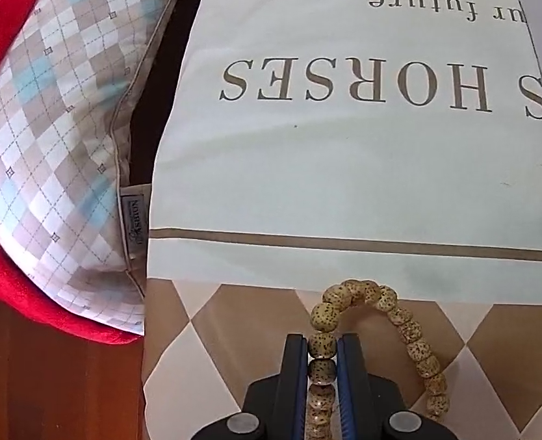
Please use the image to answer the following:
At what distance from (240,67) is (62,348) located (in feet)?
2.331

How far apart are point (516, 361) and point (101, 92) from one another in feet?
0.987

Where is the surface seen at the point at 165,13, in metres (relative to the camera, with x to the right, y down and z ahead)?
(-0.098, -0.182, 0.311)

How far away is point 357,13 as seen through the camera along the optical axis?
0.680 ft

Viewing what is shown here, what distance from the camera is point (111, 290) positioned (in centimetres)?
29.4

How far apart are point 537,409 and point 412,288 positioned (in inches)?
3.17

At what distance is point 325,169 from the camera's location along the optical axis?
18.2cm

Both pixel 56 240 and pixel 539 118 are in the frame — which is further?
pixel 56 240

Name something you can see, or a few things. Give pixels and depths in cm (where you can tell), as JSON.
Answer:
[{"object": "tan bead bracelet", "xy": [401, 320]}, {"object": "printed tablecloth", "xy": [349, 164], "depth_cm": 18.0}]

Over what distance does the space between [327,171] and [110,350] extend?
2.108ft

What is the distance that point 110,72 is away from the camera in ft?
0.879

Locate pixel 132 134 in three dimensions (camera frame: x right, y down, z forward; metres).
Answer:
(-0.114, -0.070, 0.309)

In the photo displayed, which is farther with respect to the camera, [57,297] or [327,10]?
[57,297]

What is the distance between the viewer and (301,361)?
4.10 inches

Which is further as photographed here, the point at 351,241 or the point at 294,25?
the point at 294,25

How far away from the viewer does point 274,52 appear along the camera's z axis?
210mm

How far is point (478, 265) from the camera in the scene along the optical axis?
0.154 metres

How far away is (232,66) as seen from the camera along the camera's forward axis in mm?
213
